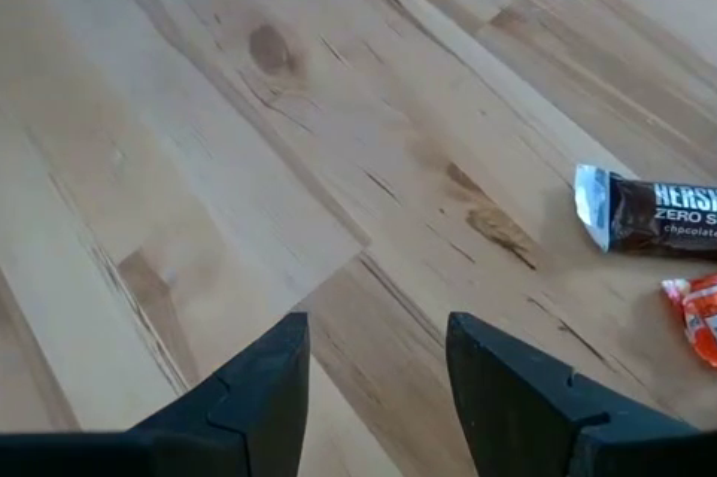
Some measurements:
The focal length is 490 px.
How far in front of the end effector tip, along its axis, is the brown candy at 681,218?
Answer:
54 mm
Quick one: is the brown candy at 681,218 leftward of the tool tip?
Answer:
no
